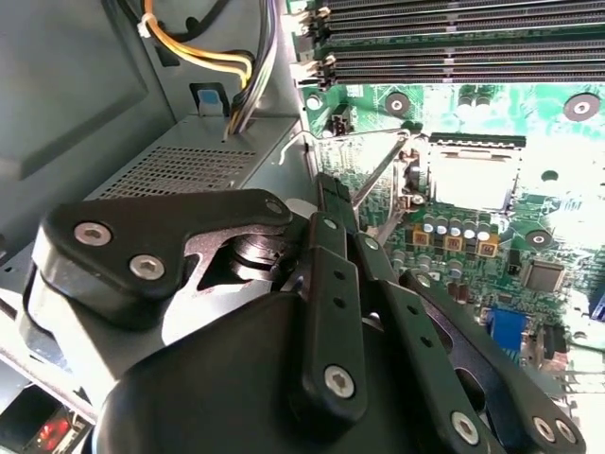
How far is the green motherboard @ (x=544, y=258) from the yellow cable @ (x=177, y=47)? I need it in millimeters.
approx 213 mm
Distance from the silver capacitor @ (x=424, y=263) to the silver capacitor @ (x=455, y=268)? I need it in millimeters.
The distance is about 18 mm.
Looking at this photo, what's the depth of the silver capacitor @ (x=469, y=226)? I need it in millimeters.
Maybe 207 mm.
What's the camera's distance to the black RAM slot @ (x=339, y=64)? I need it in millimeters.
Its depth is about 174 mm.
